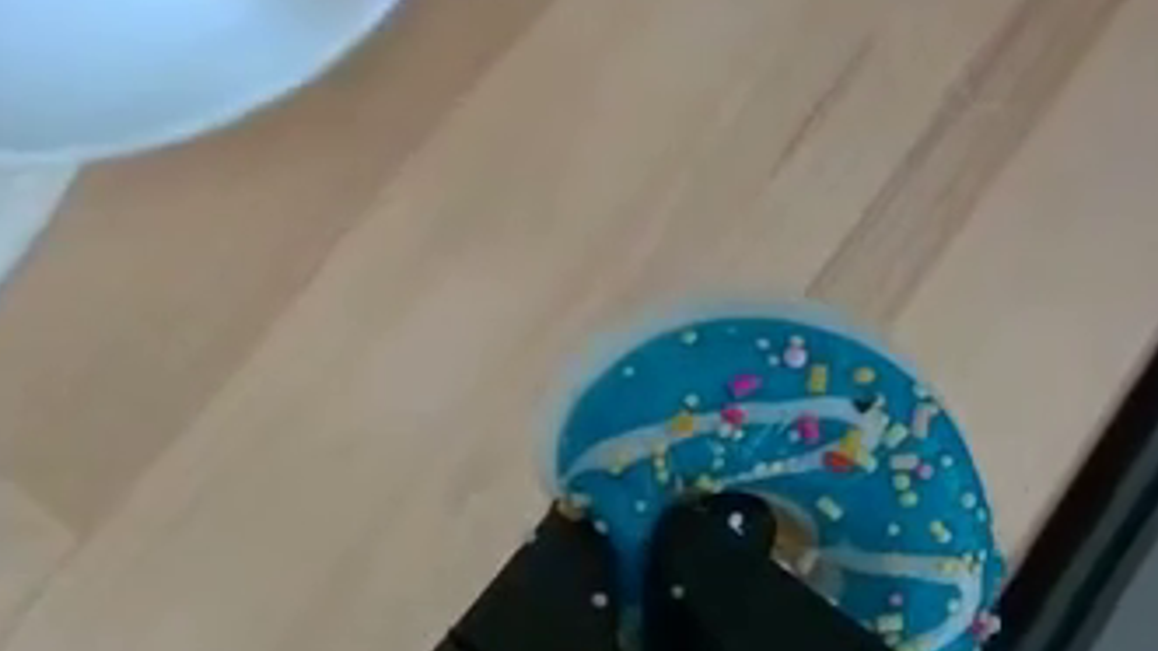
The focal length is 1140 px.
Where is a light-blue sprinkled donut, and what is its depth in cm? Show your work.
Pixel: (820, 460)
Endpoints: (558, 434), (987, 519)
Size in the image = sqrt((987 - 558)^2 + (519 - 434)^2) = 437 px
Actual size: about 3.9 cm
Depth = focal length * actual size / size in the image = 1140 * 3.9 / 437 = 10.2 cm
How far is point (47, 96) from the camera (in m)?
0.22
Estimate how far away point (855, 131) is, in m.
0.29
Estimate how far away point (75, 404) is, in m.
0.23
